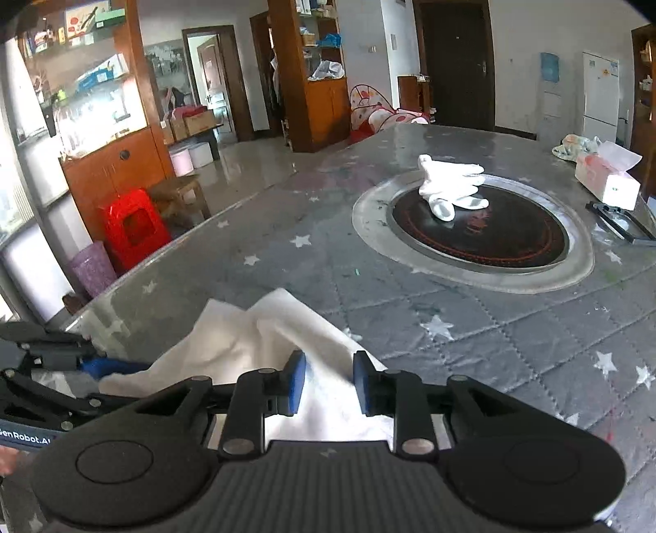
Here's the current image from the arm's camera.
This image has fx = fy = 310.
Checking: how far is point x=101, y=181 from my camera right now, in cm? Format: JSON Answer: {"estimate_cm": 141}
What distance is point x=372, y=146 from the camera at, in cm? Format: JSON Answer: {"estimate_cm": 63}
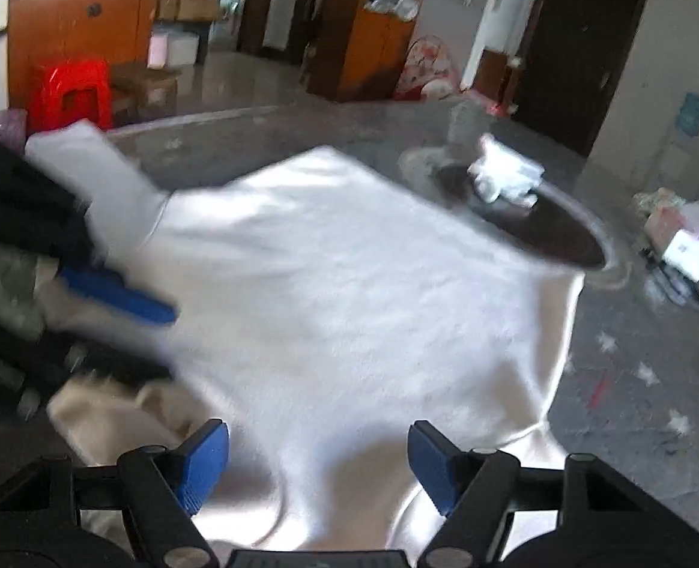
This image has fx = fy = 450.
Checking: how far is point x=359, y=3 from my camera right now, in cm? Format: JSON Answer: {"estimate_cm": 287}
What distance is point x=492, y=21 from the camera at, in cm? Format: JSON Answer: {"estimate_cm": 326}
